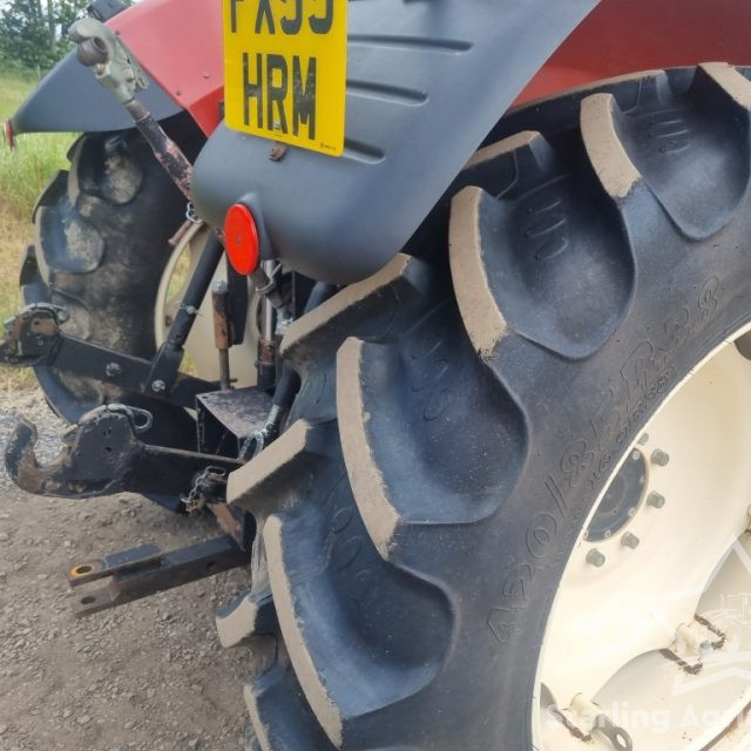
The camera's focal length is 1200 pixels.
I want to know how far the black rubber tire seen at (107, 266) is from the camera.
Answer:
12.5 feet
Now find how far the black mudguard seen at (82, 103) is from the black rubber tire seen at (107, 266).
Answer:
1.8 feet
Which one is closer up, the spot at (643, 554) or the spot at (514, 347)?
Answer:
the spot at (514, 347)
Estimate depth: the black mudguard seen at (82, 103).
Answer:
11.3 feet
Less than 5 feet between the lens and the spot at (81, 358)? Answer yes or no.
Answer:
no
